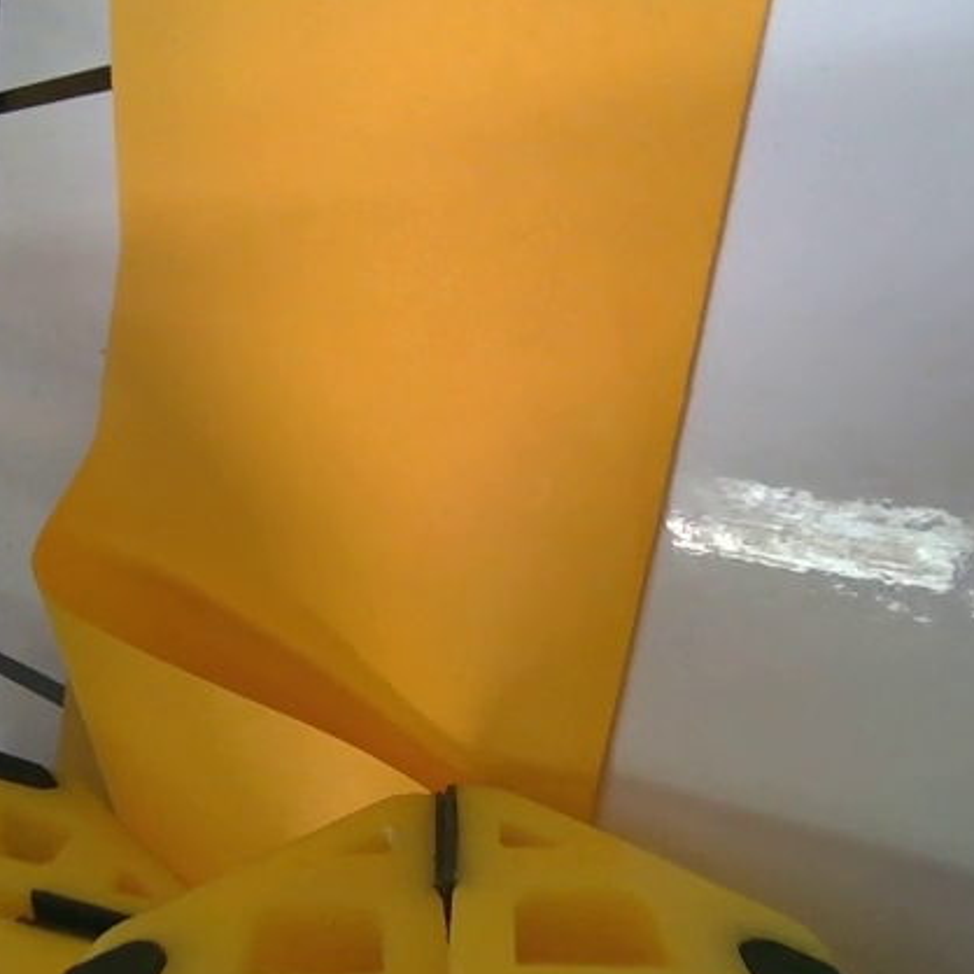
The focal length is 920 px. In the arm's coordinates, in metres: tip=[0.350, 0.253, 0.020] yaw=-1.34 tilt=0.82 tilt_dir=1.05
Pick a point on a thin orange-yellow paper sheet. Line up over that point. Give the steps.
Thin orange-yellow paper sheet: at (425, 168)
Spot straight below the gripper: (496, 826)
Gap right in the picture ≈ -0.004 m
Gap up in the picture ≈ 0.074 m
Picture right, in the arm's axes = (cos(yaw), sin(yaw)) = (cos(-1.34), sin(-1.34)) = (0.229, -0.973)
Picture up, in the arm's axes = (-sin(yaw), cos(yaw)) = (0.973, 0.229)
Move = gap right × picture right + gap up × picture up = -0.004 × (0.229, -0.973) + 0.074 × (0.973, 0.229) = (0.071, 0.021) m
Target = tip + move = (0.350, 0.253) + (0.071, 0.021) = (0.421, 0.274) m
Length of the move = √(0.071² + 0.021²) = 0.074 m
Lined up before the move (within 0.02 m)? 0.074 ≥ 0.02, so no
